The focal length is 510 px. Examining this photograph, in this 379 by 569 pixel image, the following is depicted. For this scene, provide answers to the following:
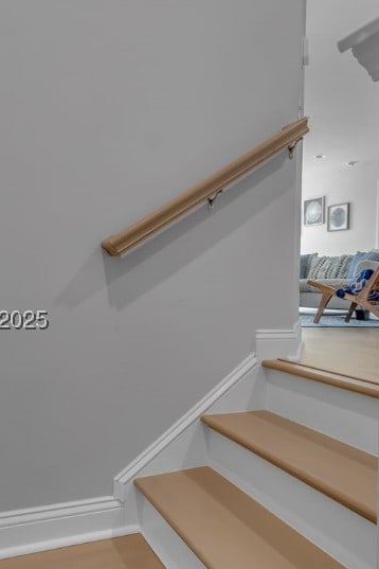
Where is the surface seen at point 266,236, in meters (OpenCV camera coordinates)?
(0.32, -0.19, 2.14)

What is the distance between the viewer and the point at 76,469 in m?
1.77

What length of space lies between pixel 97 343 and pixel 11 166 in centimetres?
67

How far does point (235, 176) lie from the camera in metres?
1.96

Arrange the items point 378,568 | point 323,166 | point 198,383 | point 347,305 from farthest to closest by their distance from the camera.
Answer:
point 323,166 > point 347,305 > point 198,383 > point 378,568

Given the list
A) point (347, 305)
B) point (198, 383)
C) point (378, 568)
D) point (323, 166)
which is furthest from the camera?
point (323, 166)

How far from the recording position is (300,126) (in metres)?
2.08

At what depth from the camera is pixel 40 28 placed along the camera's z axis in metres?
1.75

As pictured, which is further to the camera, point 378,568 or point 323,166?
point 323,166

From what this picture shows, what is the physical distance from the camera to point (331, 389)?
1.70 meters

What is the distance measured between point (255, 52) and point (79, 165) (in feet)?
2.92

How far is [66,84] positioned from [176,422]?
129cm

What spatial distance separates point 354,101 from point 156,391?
15.4ft

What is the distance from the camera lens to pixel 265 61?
2.14 metres

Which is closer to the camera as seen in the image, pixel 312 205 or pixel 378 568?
pixel 378 568

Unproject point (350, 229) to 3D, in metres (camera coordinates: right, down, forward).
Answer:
(2.61, -0.88, 8.44)

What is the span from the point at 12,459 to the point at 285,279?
129 centimetres

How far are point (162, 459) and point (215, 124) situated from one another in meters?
1.32

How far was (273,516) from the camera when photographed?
1546 millimetres

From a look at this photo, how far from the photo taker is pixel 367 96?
17.7 ft

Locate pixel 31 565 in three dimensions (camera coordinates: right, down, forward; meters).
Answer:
(-0.52, 0.93, 1.60)

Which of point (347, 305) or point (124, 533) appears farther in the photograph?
point (347, 305)

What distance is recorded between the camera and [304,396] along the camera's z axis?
6.10 feet
